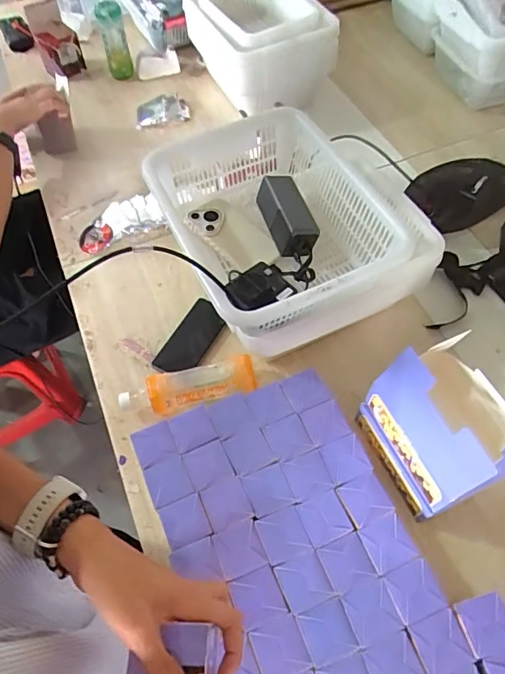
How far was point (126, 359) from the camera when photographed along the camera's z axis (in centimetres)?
85.2

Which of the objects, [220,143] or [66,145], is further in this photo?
[66,145]

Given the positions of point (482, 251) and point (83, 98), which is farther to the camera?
point (83, 98)

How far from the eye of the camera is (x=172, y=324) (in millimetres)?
888

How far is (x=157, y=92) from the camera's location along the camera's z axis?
1275 millimetres

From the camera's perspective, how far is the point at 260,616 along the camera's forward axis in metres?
0.594

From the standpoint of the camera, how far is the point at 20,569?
0.394 metres

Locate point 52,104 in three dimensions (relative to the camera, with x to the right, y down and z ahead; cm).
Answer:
(-43.6, -50.6, 103.7)

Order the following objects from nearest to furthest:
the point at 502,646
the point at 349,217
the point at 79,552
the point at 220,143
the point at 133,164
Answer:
1. the point at 79,552
2. the point at 502,646
3. the point at 349,217
4. the point at 220,143
5. the point at 133,164

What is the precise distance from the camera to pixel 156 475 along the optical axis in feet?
2.257

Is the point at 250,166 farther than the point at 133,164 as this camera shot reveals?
No

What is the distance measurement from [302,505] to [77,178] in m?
0.859

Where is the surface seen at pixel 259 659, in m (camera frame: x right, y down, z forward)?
(0.009, 0.383, 0.570)

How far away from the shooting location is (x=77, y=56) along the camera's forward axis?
1.262 meters

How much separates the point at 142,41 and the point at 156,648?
151.2 cm

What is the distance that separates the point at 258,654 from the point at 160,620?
29.5cm

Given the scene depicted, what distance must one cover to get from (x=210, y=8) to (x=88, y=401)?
1.206 meters

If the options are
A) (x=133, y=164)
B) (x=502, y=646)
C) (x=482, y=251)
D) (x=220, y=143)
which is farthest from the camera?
(x=133, y=164)

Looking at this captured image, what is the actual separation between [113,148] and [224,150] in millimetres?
538

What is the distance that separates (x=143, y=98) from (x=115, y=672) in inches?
51.22

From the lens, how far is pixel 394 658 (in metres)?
0.571

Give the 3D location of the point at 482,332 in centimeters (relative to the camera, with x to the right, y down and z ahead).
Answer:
(41.6, -0.9, 87.0)

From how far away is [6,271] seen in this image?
3.736 feet
